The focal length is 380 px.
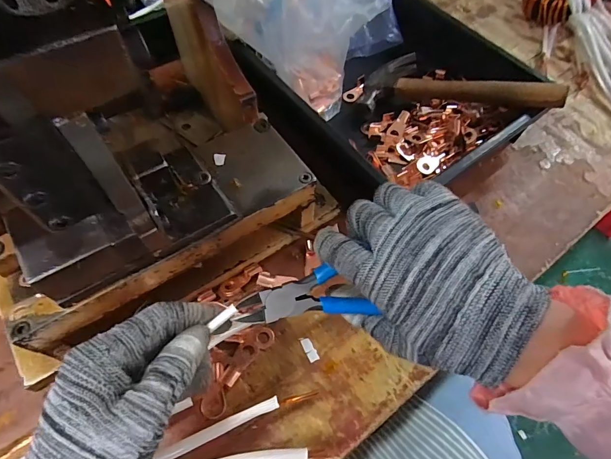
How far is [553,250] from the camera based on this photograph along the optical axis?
0.39 meters

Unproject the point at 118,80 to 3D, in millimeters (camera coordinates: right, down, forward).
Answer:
(-80, -64, 166)

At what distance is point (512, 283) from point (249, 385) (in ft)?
0.72

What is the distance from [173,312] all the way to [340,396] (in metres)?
0.17

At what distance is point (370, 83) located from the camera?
1.564 feet

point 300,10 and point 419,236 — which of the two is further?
point 300,10

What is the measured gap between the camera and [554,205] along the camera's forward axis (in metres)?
0.41

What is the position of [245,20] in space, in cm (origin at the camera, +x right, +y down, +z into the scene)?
(-6.6, -22.9, 42.5)

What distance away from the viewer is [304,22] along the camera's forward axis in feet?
1.52

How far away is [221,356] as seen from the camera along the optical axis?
0.32 meters

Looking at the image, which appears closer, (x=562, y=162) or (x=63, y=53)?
(x=63, y=53)

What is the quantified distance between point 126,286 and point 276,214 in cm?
12.7

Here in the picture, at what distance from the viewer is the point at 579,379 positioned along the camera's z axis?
18.5cm

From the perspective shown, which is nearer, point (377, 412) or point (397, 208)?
point (397, 208)

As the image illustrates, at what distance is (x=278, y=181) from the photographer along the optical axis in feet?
1.05

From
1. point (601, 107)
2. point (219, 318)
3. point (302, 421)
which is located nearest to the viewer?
point (219, 318)

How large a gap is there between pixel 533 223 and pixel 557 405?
10.30 inches

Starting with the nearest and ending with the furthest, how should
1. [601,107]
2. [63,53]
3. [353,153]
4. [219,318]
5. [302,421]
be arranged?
[63,53], [219,318], [302,421], [353,153], [601,107]

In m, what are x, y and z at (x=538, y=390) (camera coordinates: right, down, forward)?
(0.117, 0.081, 0.187)

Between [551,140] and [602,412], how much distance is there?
36.9 cm

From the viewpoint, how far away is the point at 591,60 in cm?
51.0

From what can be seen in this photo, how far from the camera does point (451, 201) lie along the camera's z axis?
22.1cm

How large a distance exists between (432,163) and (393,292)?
251mm
